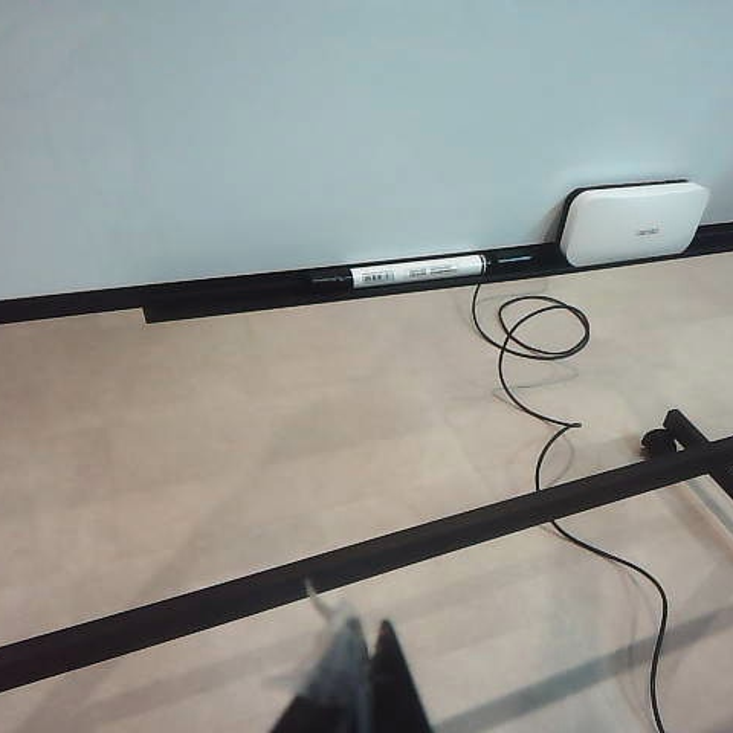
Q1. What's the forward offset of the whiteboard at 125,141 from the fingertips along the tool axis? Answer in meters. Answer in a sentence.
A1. The whiteboard at 125,141 lies ahead of the gripper tips, along the gripper axis, by 0.340 meters.

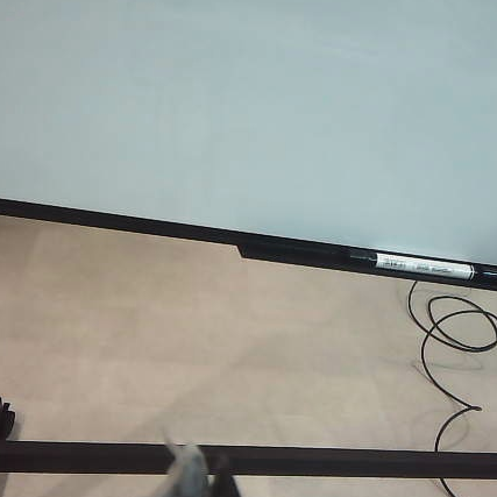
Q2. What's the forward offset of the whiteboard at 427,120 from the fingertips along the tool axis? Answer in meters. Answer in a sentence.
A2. The whiteboard at 427,120 lies ahead of the gripper tips, along the gripper axis, by 0.395 meters.

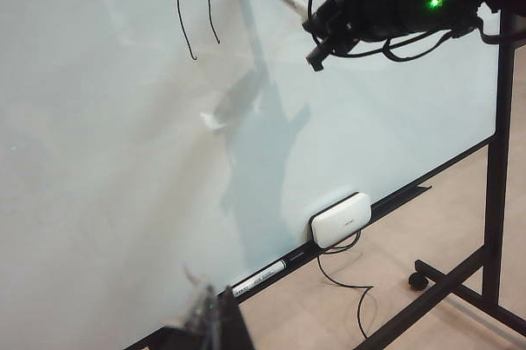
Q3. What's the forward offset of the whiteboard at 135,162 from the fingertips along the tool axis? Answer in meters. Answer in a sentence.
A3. The whiteboard at 135,162 lies ahead of the gripper tips, along the gripper axis, by 0.370 meters.

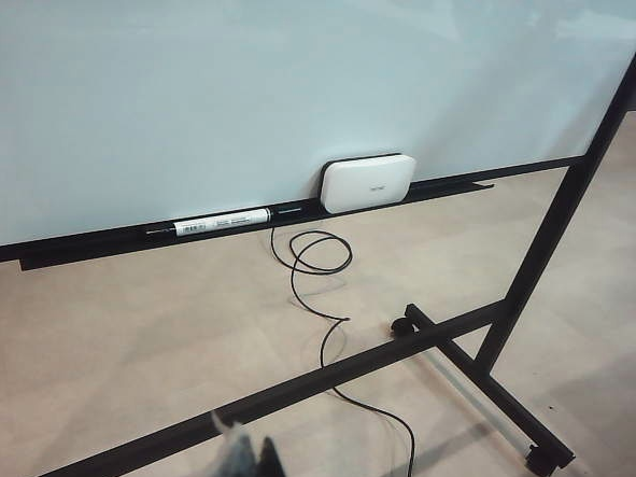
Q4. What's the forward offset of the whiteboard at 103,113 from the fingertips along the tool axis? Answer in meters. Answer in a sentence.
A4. The whiteboard at 103,113 lies ahead of the gripper tips, along the gripper axis, by 0.354 meters.

